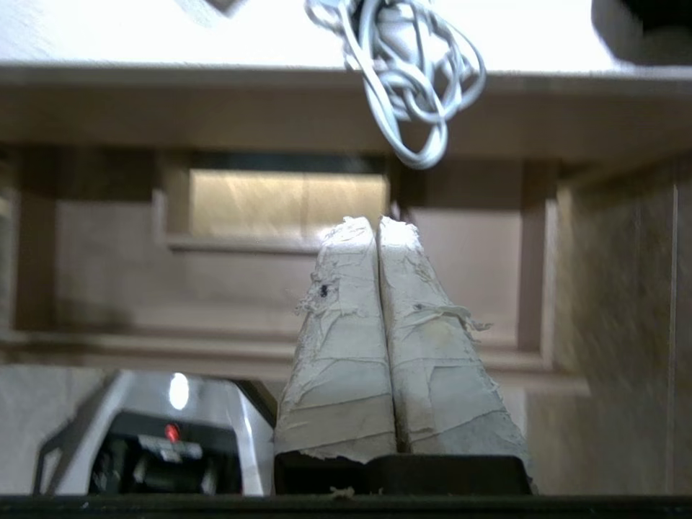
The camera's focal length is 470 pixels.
Is point x=615, y=147 nearer the camera than point x=221, y=236 is?

yes

What's the distance between point x=135, y=487 and point x=174, y=26 (centimeters)?

89.7

between point x=579, y=345 and point x=605, y=49 which is further from camera

point x=579, y=345

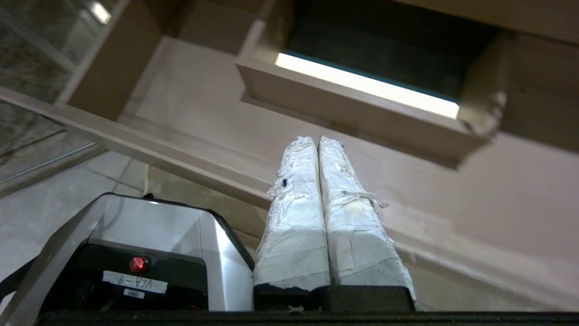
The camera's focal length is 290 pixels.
Is point x=263, y=82 nearer the camera than point x=28, y=173 is?

yes

What's the distance between point x=28, y=173 and point x=285, y=41 (centimeters)?

79.9

between point x=287, y=43 and point x=266, y=27 which is further from camera

point x=287, y=43

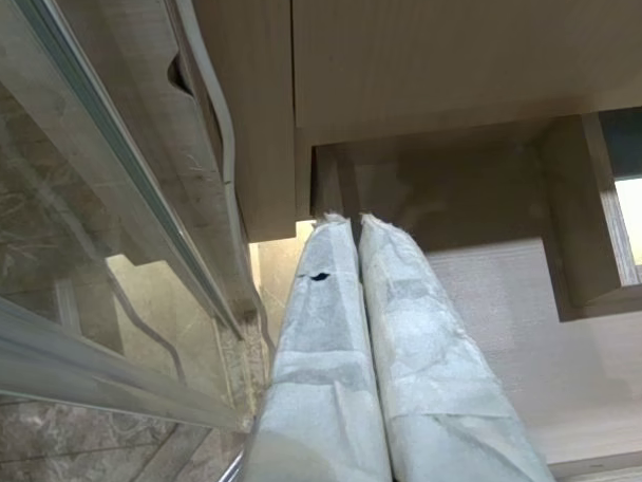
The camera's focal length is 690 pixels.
Is point x=389, y=69 nearer the camera than point x=512, y=301 is?

yes

What's the distance between point x=389, y=69 and point x=506, y=225 (centimeters)?

34.7

between point x=99, y=438 and point x=607, y=363 which is further from camera

point x=99, y=438

